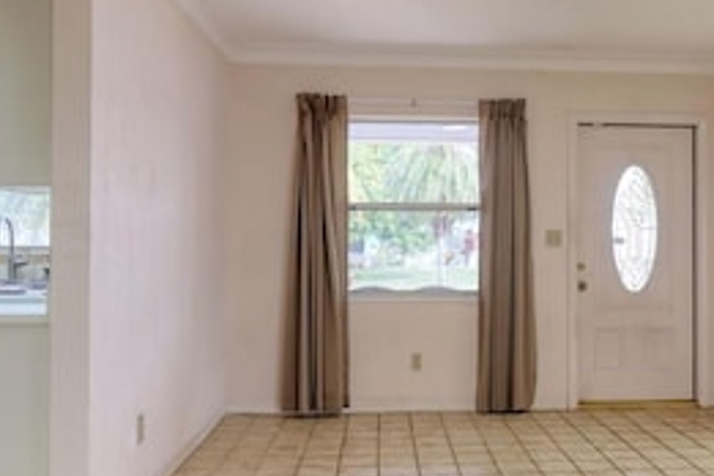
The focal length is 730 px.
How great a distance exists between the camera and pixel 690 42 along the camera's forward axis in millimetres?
4389

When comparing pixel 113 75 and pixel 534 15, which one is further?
pixel 534 15

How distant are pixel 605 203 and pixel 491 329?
3.95 feet

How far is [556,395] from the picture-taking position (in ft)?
15.8

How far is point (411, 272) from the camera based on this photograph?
16.5 feet

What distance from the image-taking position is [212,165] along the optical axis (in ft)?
14.8

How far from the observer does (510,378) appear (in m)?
4.76

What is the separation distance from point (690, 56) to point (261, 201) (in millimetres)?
3049

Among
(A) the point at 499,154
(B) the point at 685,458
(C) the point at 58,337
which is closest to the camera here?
(C) the point at 58,337

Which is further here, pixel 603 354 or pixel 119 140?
pixel 603 354

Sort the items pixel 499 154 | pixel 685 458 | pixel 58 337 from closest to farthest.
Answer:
1. pixel 58 337
2. pixel 685 458
3. pixel 499 154

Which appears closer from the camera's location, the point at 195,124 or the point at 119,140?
the point at 119,140

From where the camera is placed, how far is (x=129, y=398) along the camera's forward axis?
10.1 ft

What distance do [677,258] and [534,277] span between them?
1042 millimetres

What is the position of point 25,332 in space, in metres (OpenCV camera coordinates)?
(-1.12, 0.33, 2.68)

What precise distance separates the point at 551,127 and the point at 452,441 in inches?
86.6

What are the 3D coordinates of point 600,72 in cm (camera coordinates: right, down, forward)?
(170, -114, 483)

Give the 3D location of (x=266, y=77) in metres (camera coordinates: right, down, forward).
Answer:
(-0.56, -1.06, 4.94)

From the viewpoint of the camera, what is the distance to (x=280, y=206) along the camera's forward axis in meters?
4.93

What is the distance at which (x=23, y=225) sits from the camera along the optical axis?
532 cm

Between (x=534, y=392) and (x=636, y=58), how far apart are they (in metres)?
2.37

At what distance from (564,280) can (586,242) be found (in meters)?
0.32

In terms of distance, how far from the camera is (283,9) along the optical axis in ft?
13.3
